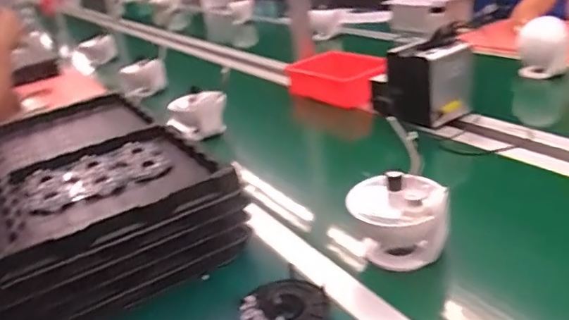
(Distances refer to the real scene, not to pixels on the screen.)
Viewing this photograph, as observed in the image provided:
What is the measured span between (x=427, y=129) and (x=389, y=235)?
0.456 metres

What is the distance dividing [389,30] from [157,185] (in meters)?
1.593

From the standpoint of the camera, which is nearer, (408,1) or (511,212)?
(511,212)

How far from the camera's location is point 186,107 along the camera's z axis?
114.2 centimetres

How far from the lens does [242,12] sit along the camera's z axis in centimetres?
274.9

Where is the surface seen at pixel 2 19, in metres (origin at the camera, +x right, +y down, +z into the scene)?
(-0.845, -0.421, 1.557)

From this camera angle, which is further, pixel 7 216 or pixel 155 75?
pixel 155 75

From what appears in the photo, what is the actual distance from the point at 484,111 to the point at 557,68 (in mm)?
196

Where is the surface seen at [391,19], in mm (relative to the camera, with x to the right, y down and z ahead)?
(435, -569, 2105)

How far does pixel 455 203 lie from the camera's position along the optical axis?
1.137 m

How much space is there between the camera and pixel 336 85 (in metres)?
1.412

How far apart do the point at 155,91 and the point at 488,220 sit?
3.404 feet

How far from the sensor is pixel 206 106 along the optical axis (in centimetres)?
115.5

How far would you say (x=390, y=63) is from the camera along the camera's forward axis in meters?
1.071

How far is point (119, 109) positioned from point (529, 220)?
915 mm

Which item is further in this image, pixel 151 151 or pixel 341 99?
pixel 341 99

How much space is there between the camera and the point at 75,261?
0.598 metres

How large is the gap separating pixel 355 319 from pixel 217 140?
719mm

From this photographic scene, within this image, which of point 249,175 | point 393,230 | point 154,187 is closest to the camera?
point 393,230

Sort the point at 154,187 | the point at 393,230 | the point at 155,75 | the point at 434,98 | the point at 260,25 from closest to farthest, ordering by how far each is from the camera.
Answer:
the point at 393,230 < the point at 154,187 < the point at 434,98 < the point at 155,75 < the point at 260,25

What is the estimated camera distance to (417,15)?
2.035 metres

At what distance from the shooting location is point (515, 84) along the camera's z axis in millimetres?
1347

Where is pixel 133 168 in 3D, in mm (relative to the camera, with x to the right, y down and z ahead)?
(-229, 13, 787)
